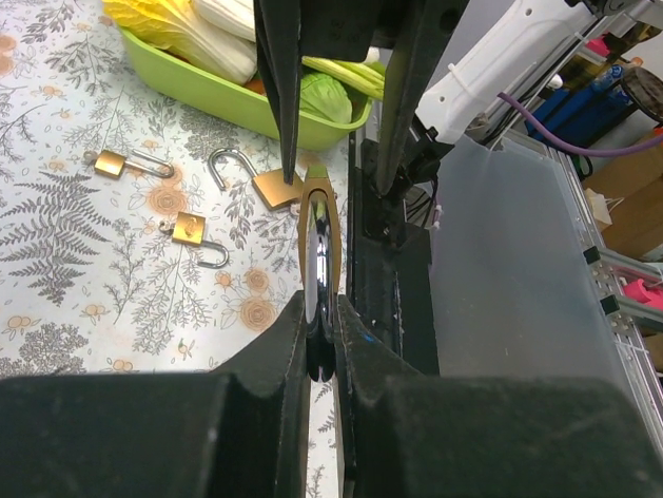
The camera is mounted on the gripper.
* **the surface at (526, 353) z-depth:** 60.5 cm
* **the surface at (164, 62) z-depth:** 49.7 cm
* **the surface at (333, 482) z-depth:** 40.1 cm
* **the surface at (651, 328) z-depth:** 78.3 cm
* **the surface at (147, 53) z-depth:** 49.0 cm
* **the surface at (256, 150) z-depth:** 58.6 cm
